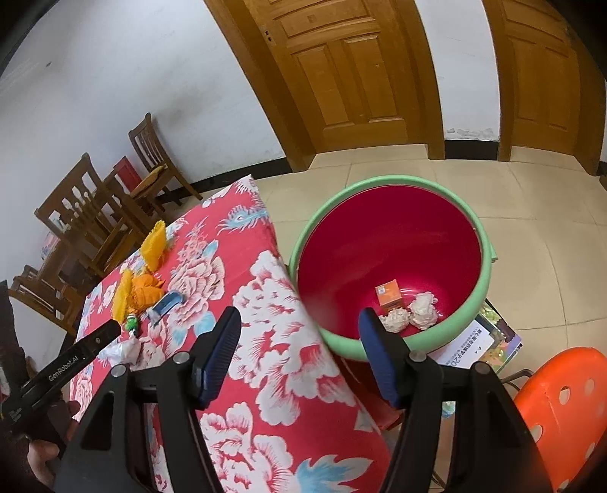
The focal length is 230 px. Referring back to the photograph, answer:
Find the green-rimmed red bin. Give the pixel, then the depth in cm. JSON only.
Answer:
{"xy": [386, 235], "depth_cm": 37.3}

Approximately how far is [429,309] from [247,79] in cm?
142.5

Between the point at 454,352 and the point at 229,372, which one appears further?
the point at 454,352

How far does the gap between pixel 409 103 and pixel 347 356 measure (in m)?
1.45

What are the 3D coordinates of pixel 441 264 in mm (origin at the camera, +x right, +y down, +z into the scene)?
(241, 22, 349)

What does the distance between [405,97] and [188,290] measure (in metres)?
1.45

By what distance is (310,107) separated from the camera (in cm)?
131.4

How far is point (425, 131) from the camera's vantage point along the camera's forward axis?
111.5 cm

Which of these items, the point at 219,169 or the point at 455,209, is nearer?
the point at 455,209

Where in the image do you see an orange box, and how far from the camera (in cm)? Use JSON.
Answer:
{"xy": [388, 292], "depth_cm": 42.2}

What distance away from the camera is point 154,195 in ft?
4.84

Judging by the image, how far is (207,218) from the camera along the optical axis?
1.311ft

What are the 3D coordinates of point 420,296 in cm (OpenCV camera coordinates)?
(21.0, 7.9, 36.9)

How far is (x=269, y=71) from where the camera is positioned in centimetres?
108.3

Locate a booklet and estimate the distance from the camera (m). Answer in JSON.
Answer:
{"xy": [482, 337], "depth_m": 0.317}

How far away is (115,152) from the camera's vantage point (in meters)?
1.78

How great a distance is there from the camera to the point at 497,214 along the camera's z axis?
74.7 centimetres

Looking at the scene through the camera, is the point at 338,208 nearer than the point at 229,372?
No

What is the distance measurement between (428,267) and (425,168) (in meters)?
0.97

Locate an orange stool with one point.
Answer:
[561,398]

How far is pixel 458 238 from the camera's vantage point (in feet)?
0.87
